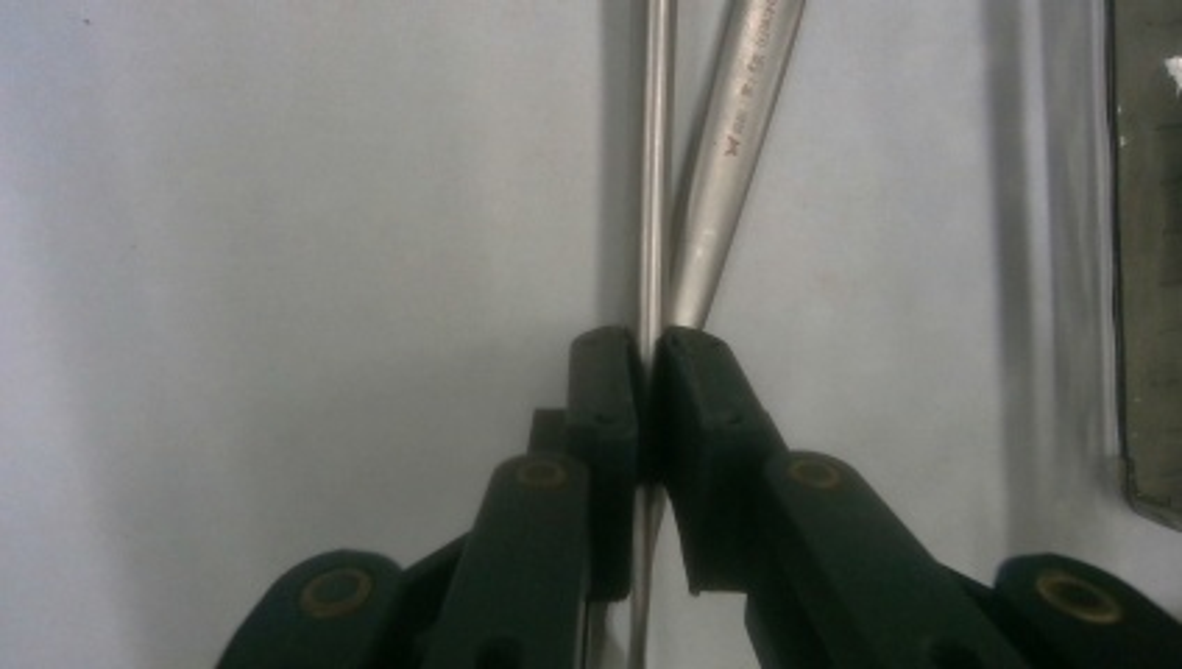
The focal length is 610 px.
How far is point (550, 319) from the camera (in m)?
0.11
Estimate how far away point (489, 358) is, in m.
0.11
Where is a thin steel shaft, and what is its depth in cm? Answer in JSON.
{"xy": [728, 110], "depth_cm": 11.2}
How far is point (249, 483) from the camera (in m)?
0.11
